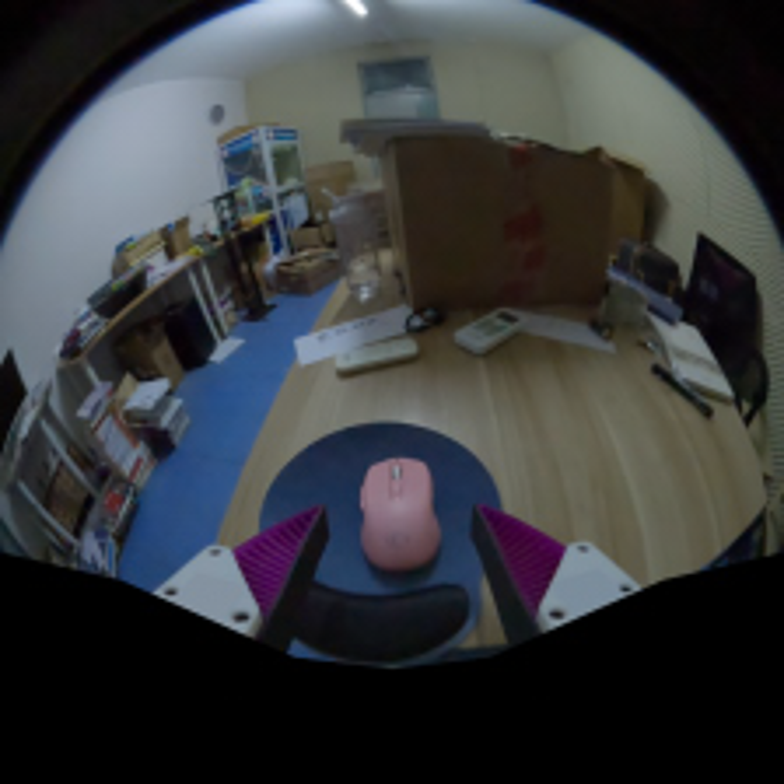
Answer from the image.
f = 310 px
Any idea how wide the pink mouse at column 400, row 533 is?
52 millimetres.

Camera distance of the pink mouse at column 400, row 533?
212 millimetres.

